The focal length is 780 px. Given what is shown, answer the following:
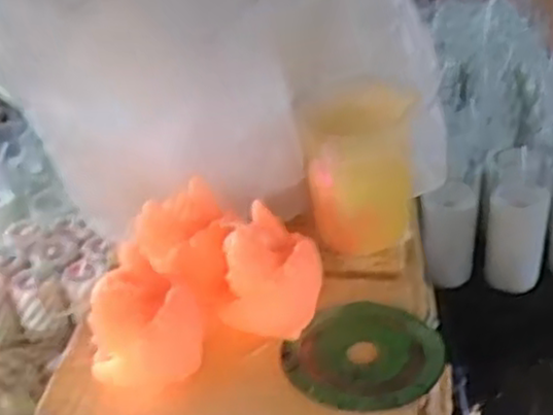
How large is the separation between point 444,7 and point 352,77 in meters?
1.088

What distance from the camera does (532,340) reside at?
976 mm

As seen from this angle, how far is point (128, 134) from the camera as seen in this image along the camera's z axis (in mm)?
479

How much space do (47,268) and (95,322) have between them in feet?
1.597

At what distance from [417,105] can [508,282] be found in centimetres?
51.8

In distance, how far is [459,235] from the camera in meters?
0.937

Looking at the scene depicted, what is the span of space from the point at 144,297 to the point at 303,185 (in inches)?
6.66

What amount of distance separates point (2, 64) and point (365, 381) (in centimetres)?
25.8

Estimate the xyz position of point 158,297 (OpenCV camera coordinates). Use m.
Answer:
(-0.063, 0.048, 0.420)

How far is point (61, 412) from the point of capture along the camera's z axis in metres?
0.420

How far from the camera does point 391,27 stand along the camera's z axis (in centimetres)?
51.5

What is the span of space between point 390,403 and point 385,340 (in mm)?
51

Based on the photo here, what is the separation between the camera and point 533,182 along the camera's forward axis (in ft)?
3.221

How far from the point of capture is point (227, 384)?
1.420 ft

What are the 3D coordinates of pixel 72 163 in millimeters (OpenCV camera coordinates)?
(-127, -26, 508)

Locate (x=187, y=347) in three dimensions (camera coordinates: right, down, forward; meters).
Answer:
(-0.048, 0.077, 0.424)

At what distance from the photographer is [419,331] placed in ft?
1.541

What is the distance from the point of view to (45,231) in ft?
2.954
